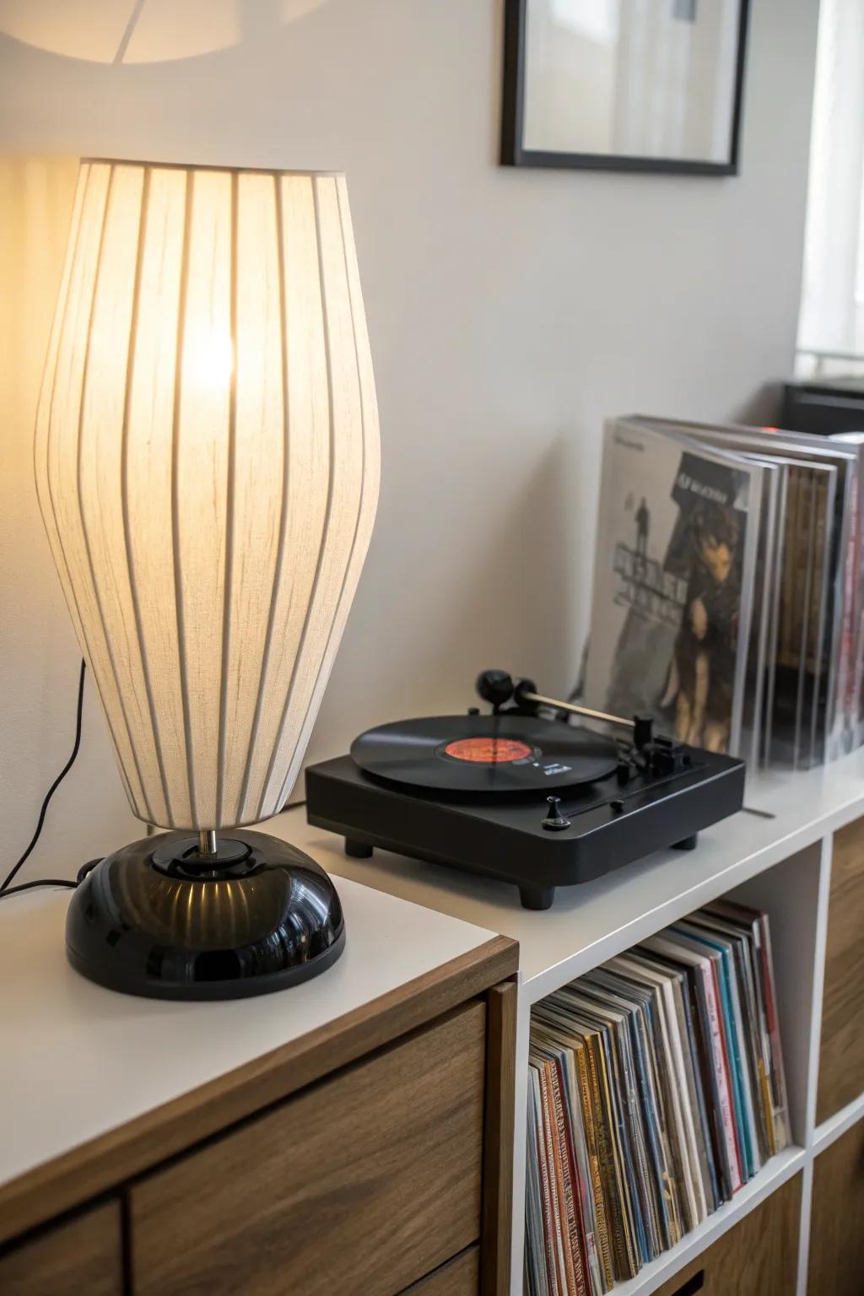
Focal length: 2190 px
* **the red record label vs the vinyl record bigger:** vinyl record
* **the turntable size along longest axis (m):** 0.42
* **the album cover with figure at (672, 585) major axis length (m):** 0.34
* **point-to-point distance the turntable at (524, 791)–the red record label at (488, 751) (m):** 0.12
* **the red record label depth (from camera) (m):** 2.19
